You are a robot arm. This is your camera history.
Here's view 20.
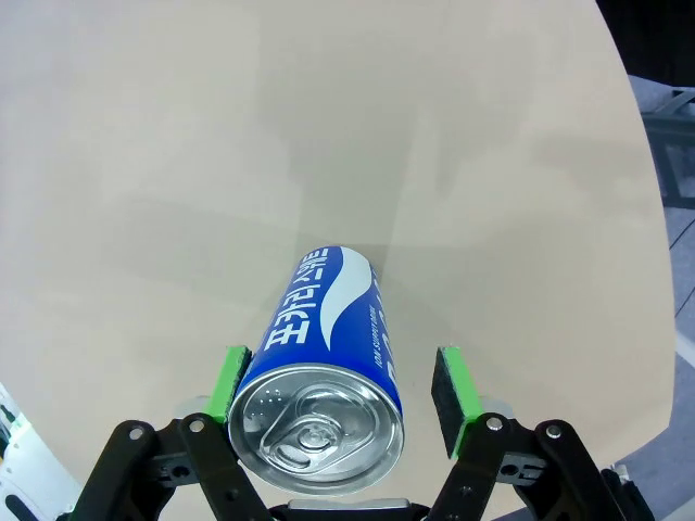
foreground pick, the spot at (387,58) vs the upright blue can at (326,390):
The upright blue can at (326,390).
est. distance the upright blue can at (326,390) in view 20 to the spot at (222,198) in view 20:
6.1 in.
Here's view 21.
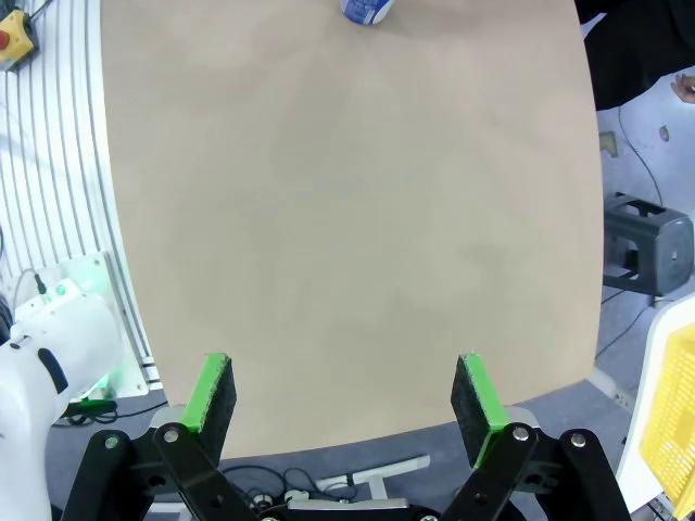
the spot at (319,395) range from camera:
18.1 in.
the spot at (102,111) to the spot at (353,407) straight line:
21.5 in.
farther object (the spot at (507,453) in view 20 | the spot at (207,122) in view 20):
The spot at (207,122) in view 20.
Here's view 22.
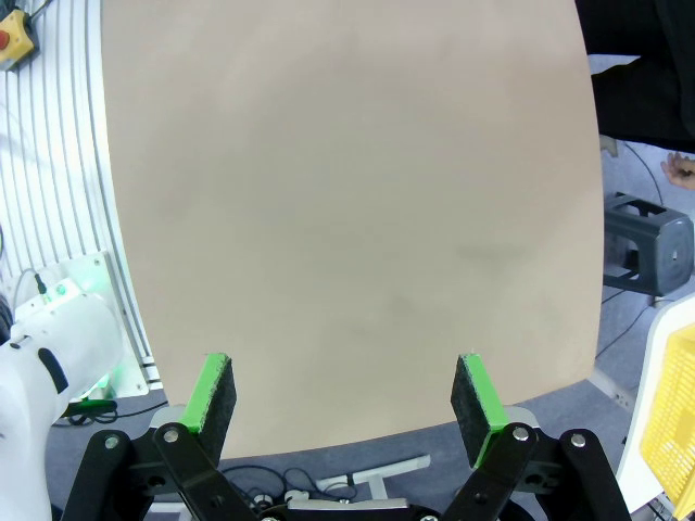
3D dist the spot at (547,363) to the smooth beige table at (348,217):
13.6 in.
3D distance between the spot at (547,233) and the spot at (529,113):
6.0 in.
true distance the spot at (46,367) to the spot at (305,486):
60.2 in.
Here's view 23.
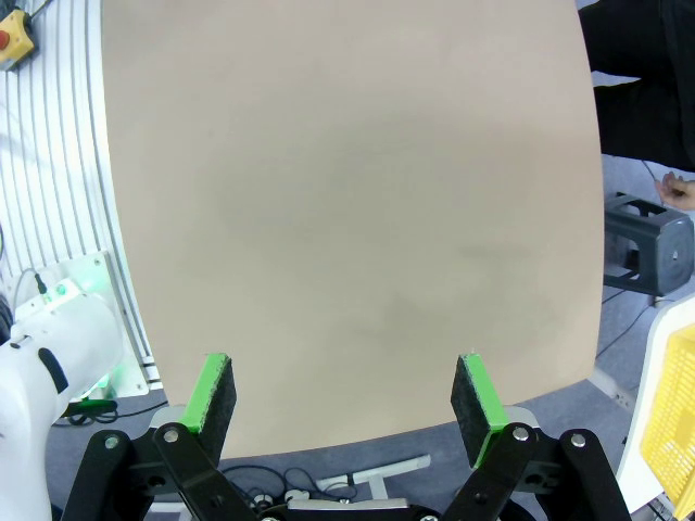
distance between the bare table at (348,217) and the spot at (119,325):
15.6 in.
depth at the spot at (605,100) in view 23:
28.0 in.
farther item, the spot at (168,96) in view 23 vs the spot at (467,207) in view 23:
The spot at (467,207) in view 23.
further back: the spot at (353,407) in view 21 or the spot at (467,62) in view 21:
The spot at (353,407) in view 21.
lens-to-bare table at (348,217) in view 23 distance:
16.4 in.
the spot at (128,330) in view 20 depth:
9.9 in.
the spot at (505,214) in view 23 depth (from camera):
17.2 in.
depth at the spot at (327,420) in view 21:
18.5 in.
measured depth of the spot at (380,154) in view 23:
15.9 in.
